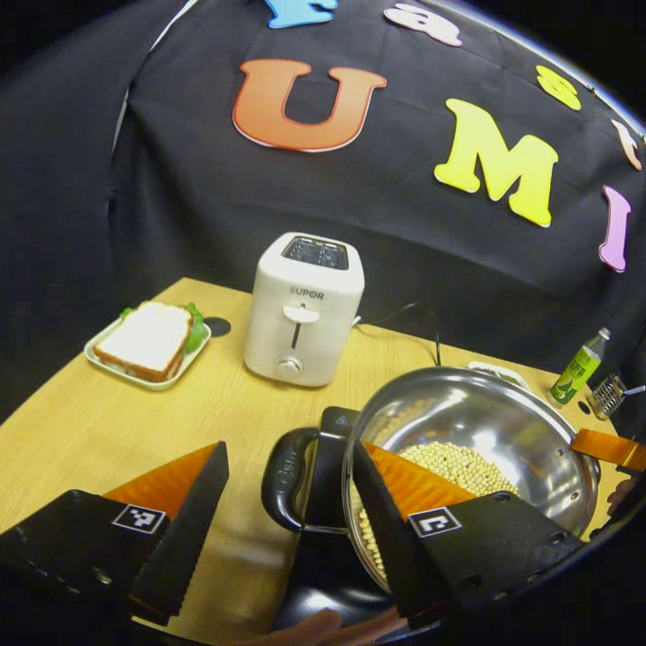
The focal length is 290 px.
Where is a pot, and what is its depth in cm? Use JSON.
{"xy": [457, 406], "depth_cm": 23.2}
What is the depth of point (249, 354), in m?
0.36
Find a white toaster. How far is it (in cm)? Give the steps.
Location: (309, 272)
Edge pixels: (252, 297), (353, 321)
Size in pixels = √((353 - 252)² + (321 - 297)²) = 104 px
Physical size ≈ 11.7 cm
Depth = focal length × physical size / size in pixels = 290 × 11.7 / 104 = 32.6 cm
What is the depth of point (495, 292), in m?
0.59
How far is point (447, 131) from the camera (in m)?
0.41
